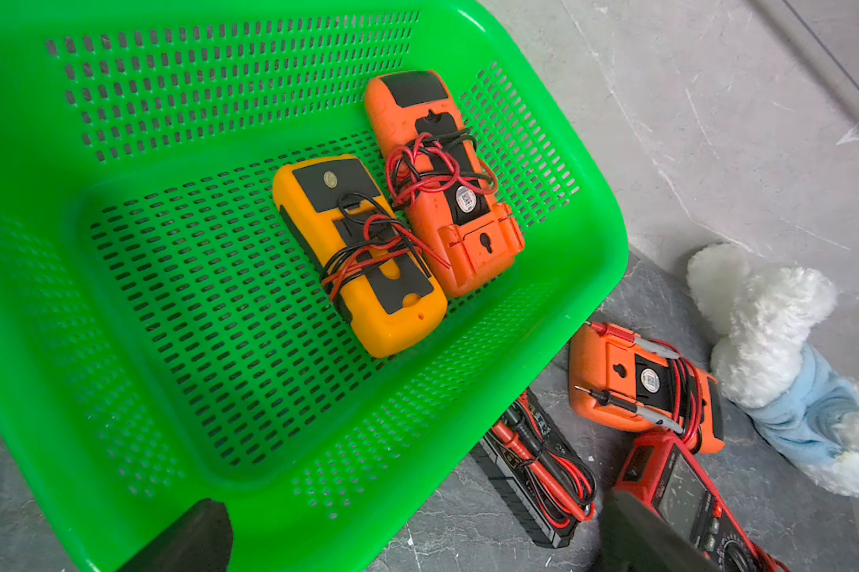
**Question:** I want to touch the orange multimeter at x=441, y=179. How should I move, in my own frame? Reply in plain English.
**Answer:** Move the gripper 0.020 m to the right, 0.028 m up and 0.237 m forward.

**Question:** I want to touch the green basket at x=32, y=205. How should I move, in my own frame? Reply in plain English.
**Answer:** Move the gripper 0.192 m to the left, 0.037 m up and 0.135 m forward.

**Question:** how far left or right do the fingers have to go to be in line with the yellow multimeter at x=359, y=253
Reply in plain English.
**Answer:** 0.035 m to the left or so.

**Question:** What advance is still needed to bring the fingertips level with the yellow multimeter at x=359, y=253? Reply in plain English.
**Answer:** The yellow multimeter at x=359, y=253 is 0.171 m ahead.

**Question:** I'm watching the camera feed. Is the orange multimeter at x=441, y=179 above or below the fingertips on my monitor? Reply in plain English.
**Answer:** In the 2D image, the orange multimeter at x=441, y=179 is above the fingertips.

